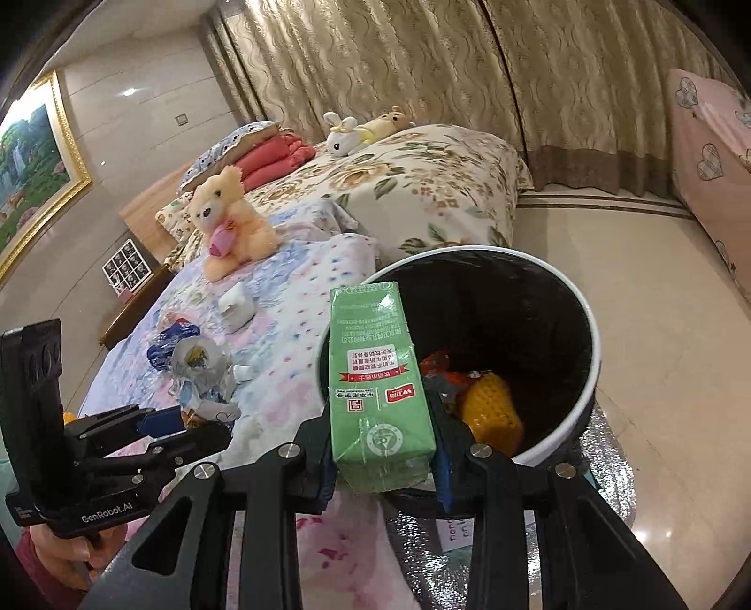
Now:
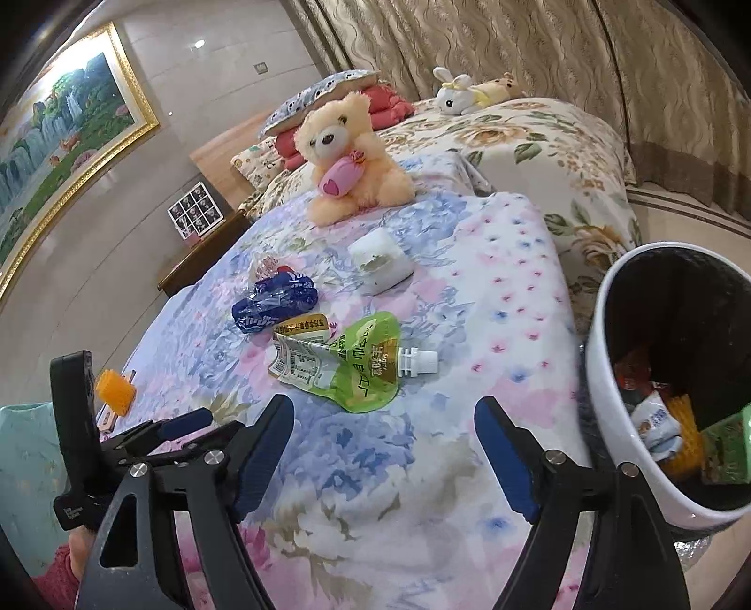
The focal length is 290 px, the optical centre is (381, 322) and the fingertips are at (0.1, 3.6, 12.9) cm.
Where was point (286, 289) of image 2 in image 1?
[180, 335]
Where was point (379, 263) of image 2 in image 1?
[230, 310]
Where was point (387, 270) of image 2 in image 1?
[236, 314]
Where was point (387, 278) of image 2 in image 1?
[238, 320]
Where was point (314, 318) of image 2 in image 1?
[196, 354]
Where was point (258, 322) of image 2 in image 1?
[165, 361]
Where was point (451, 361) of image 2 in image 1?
[262, 371]
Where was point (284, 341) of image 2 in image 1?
[175, 372]
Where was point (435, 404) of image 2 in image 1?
[247, 399]
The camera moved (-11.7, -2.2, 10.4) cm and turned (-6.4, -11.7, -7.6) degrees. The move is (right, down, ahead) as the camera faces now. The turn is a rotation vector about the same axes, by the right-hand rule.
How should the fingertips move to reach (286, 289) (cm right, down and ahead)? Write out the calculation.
Match in image 1: (180, 335)
Lens distortion: too large to triangulate
Depth by eye ≈ 29.8 cm
Right of the camera ≈ -10.2 cm
Down from the camera ≈ -3.5 cm
From the fingertips = (right, down, depth) − fingertips = (-10.2, -3.5, 29.8) − (0.1, 3.6, 12.9) = (-10.3, -7.1, 16.9) cm
Between the fingers? no
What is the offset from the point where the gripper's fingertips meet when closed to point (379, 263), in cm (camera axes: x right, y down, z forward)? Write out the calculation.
Match in image 1: (230, 310)
Lens distortion: too large to triangulate
Depth by eye ≈ 26.8 cm
Right of the camera ≈ -0.3 cm
Down from the camera ≈ -5.6 cm
From the fingertips = (right, down, depth) − fingertips = (-0.3, -5.6, 26.8) − (0.1, 3.6, 12.9) = (-0.4, -9.2, 13.9) cm
Between the fingers? no
